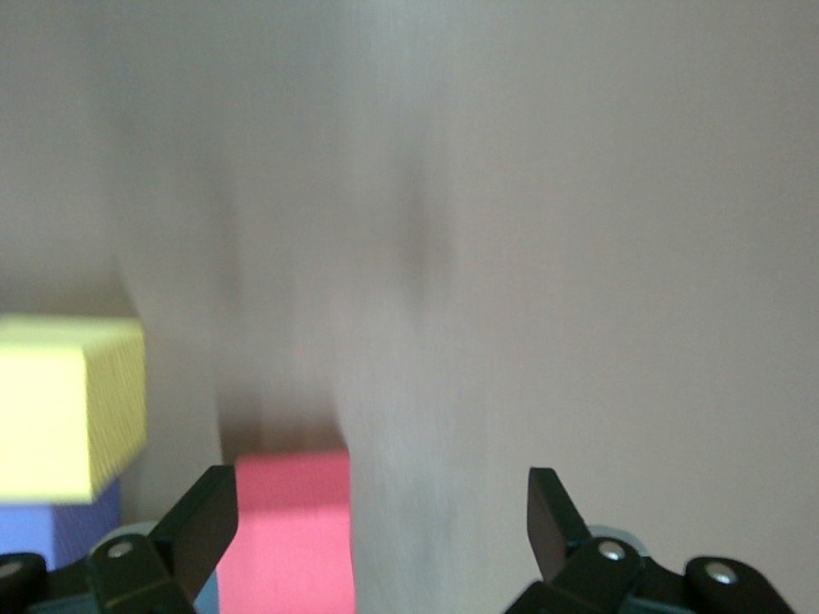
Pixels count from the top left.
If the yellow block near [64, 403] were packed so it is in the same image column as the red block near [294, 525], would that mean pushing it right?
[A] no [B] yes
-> [B]
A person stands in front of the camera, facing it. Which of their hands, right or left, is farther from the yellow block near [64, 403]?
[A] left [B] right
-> [A]
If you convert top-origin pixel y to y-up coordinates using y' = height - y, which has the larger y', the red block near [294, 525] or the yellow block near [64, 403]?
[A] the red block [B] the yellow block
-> [B]
